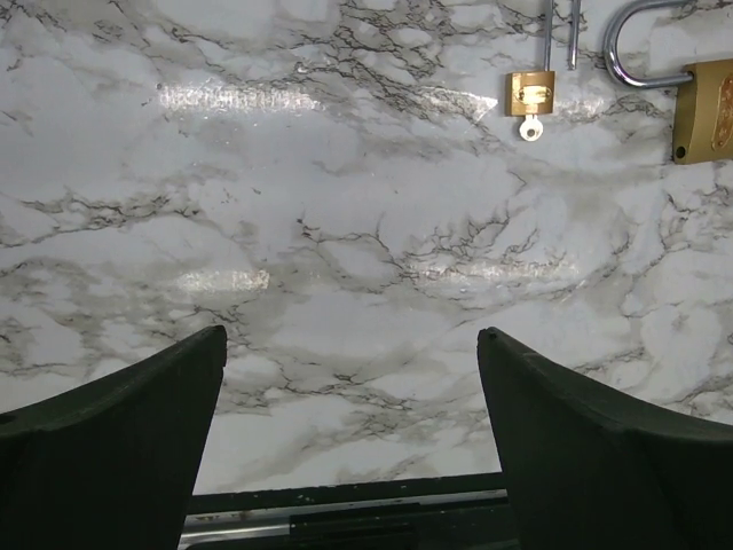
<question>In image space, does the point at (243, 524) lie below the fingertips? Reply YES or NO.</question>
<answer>YES.</answer>
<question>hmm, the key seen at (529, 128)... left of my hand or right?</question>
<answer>Right, no doubt.</answer>
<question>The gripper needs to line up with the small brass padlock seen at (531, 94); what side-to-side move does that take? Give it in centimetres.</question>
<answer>About 11 cm to the right, I think.</answer>
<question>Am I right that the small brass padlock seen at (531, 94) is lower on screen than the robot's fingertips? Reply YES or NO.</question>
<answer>NO.</answer>
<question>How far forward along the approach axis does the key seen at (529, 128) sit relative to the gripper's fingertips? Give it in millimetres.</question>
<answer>Looks like 190 mm.</answer>
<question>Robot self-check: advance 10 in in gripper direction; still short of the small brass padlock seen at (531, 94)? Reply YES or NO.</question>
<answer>NO</answer>
